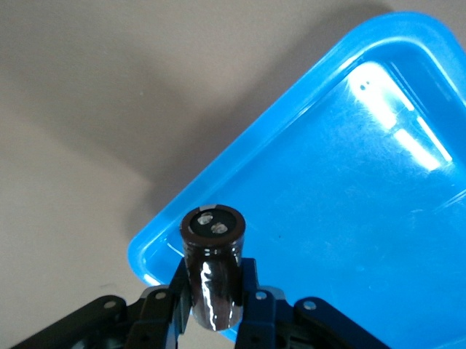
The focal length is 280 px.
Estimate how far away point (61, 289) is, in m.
0.30
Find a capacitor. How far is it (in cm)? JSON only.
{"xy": [212, 265], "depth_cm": 12.3}
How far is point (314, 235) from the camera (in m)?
0.23
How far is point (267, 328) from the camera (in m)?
0.09
